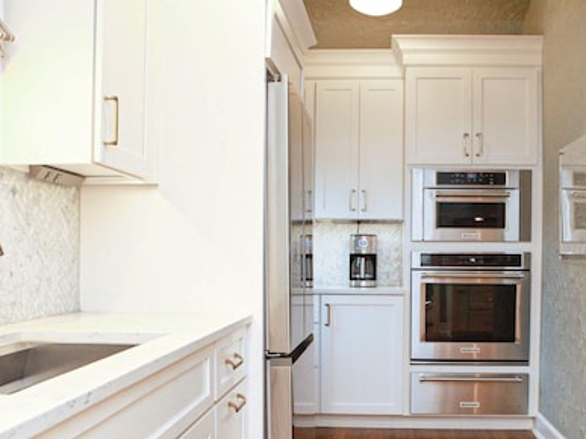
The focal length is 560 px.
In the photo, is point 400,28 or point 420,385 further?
point 400,28

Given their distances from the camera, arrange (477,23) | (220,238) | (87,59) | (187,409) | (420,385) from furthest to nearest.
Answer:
(477,23) → (420,385) → (220,238) → (87,59) → (187,409)

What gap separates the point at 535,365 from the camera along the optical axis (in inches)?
129

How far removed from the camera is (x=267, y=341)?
195 cm

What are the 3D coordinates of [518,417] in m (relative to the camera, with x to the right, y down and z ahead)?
(1.40, 1.23, 3.28)

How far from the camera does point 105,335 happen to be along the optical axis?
154cm

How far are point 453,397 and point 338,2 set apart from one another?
109 inches

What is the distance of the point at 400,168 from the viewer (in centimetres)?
361

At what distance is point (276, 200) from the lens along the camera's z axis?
198 centimetres

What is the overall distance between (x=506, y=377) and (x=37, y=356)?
8.93 ft

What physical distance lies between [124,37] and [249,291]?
89cm

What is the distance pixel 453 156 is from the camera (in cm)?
346

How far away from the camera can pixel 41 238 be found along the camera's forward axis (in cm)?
190

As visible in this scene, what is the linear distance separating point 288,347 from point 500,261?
191 cm

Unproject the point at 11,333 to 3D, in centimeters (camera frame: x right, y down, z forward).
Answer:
(-73, 30, 152)

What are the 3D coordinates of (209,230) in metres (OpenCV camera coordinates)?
(-0.29, 0.04, 2.02)

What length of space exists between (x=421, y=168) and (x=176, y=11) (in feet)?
6.25

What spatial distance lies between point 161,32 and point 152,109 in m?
0.29

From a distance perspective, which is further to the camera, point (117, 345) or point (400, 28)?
point (400, 28)

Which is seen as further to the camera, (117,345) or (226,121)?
(226,121)

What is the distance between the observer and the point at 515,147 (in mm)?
3388

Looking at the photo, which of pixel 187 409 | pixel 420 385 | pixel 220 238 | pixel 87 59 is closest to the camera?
pixel 187 409

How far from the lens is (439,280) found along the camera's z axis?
338cm
